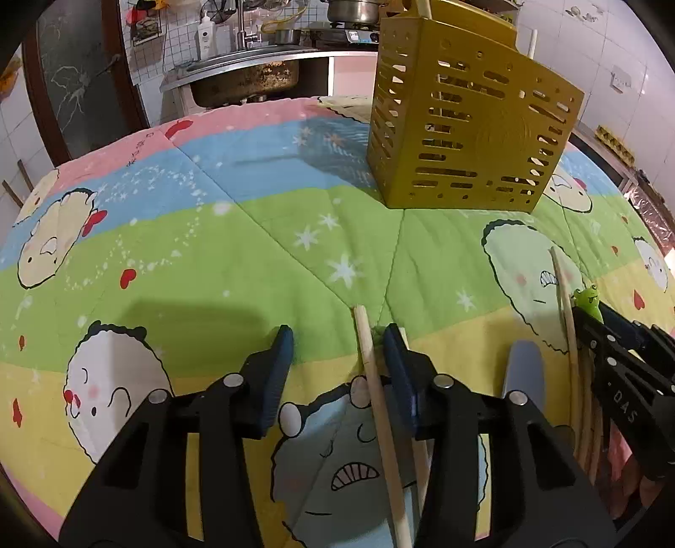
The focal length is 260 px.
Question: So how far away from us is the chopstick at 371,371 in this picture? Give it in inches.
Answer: 4 inches.

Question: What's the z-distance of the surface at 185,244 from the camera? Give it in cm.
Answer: 15 centimetres.

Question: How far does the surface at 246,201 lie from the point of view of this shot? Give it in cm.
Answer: 17 centimetres.

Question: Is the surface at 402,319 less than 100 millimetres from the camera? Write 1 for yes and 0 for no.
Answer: 0

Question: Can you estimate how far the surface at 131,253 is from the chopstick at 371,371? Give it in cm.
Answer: 17 centimetres.

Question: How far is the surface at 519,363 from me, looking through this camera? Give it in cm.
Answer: 10 centimetres.

